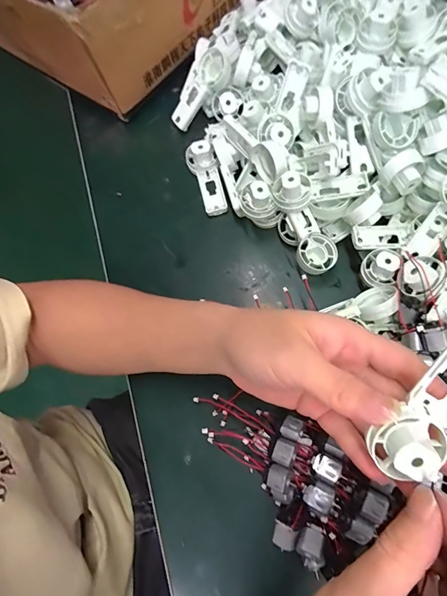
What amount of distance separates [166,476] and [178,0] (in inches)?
20.52

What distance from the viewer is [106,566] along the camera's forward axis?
1.164ft

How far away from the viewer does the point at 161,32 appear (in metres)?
0.430

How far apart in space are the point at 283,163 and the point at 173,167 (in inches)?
5.94

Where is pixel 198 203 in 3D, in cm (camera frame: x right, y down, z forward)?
(-2.4, -10.8, 40.9)

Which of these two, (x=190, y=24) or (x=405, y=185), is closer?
(x=405, y=185)

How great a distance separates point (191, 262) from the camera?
388 mm

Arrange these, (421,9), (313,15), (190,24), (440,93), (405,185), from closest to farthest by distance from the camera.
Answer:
(440,93)
(405,185)
(421,9)
(313,15)
(190,24)

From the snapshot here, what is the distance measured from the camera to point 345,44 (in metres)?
0.389

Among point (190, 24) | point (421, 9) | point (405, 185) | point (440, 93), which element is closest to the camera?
point (440, 93)

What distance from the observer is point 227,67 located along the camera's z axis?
40.2cm

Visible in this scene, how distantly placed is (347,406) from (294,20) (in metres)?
0.445

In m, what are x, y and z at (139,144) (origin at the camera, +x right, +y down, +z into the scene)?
(-0.101, -0.192, 0.460)

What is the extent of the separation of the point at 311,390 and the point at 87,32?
41.2 centimetres

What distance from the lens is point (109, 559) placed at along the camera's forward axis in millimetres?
360

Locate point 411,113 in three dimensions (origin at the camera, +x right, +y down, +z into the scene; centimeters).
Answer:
(17.5, -16.8, 30.2)

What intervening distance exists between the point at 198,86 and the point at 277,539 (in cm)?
47.3

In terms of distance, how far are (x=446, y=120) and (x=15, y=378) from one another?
42.7cm

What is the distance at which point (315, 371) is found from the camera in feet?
0.575

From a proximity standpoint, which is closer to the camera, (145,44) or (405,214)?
(405,214)

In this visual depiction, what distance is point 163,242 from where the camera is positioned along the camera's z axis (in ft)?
1.315

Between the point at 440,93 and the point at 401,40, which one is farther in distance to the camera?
the point at 401,40

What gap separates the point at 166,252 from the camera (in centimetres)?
39.7
